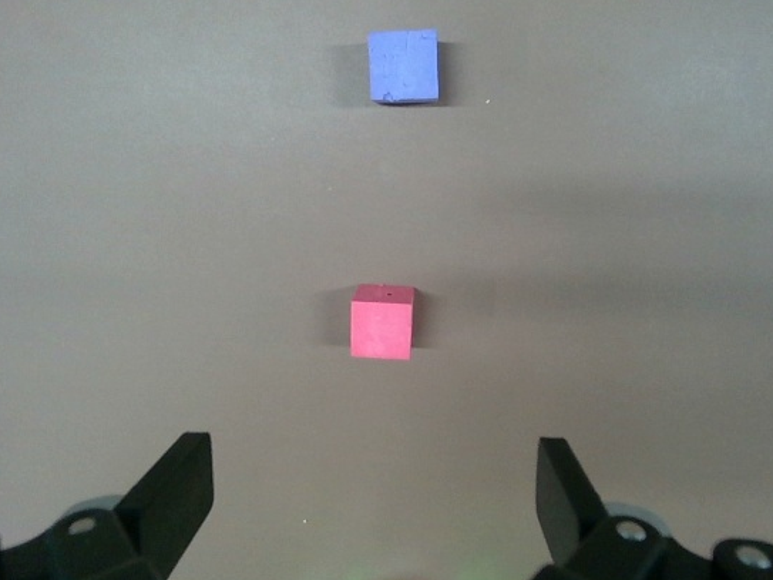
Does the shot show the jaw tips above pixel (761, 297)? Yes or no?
no

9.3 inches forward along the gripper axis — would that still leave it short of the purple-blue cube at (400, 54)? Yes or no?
yes

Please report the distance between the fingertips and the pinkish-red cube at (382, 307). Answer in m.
roughly 0.382 metres

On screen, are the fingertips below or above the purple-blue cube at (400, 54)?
below

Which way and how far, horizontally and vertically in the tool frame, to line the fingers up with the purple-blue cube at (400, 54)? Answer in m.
right 0.001 metres, up 0.215 metres

